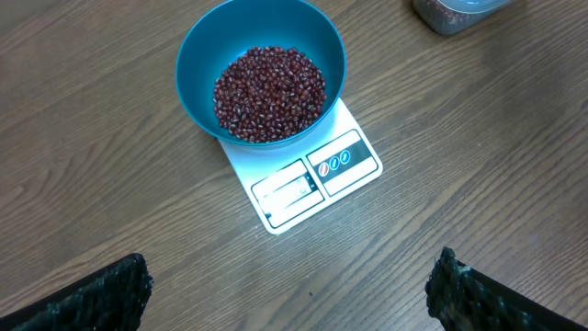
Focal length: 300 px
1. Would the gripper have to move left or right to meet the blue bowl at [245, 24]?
Should be left.
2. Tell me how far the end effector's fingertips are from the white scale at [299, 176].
Looks like 24.8cm.
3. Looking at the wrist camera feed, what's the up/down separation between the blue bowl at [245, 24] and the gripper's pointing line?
6.9cm up.
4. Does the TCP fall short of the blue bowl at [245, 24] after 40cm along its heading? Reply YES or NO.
NO
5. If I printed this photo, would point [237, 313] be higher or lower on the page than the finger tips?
In the photo, point [237, 313] appears lower than the finger tips.
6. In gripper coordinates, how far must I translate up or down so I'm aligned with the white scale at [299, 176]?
You'd move 8.8cm down.
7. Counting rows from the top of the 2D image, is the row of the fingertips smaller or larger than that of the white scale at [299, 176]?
The row number is larger for the fingertips.
